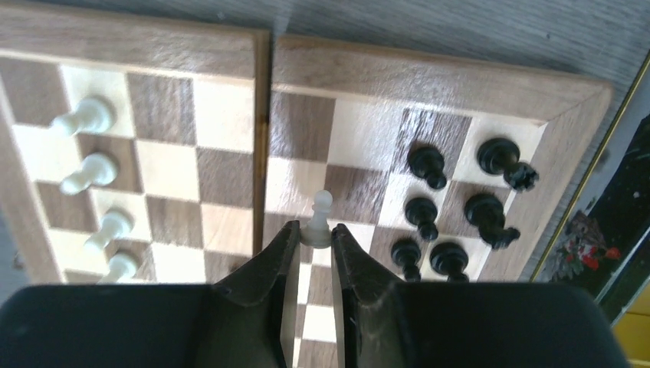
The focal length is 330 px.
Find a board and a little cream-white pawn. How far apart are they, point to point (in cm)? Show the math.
Board: at (369, 101), depth ≈ 14.3 cm
Little cream-white pawn: at (123, 262), depth ≈ 18.6 cm
Gap in the image plane ≈ 15.5 cm
Depth gap = 18.6 - 14.3 = 4.3 cm
Total distance = √(gap in the image plane² + depth gap²) = √(15.5² + 4.3²) = 16.1 cm
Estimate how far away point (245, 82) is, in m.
0.140
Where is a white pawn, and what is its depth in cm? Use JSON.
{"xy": [98, 172], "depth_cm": 15.8}
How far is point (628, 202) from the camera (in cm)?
15.2
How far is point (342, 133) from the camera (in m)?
0.150
